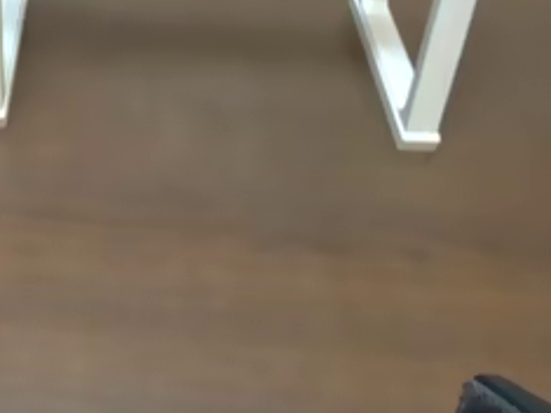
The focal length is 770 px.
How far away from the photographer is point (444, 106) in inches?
20.24

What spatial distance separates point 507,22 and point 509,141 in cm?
14.0

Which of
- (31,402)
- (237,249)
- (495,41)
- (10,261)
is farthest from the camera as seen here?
(495,41)

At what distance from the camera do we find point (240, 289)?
1.429 feet

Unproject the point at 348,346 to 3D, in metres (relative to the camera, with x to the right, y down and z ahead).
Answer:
(0.035, 0.073, 0.427)

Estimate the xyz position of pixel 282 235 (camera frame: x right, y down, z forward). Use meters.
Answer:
(0.002, 0.017, 0.466)

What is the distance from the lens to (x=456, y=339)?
1.457 ft

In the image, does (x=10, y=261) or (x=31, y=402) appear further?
(x=10, y=261)

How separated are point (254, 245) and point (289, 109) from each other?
12.2 cm

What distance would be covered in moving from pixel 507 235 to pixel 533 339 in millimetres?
70

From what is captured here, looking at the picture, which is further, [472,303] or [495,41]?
[495,41]

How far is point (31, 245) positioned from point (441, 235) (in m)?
0.242

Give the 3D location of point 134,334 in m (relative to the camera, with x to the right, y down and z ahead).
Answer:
(-0.074, 0.067, 0.403)

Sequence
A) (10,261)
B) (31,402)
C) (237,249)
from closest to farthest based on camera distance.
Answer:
(31,402), (10,261), (237,249)

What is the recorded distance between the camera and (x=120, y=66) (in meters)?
0.534

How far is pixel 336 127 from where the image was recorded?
0.535 m

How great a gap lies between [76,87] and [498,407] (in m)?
0.455

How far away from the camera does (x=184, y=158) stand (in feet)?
1.606

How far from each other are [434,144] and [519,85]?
108 mm

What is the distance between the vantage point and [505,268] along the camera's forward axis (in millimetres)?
482

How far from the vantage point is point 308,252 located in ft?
1.517

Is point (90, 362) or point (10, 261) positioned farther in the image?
point (10, 261)

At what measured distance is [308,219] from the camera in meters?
0.478
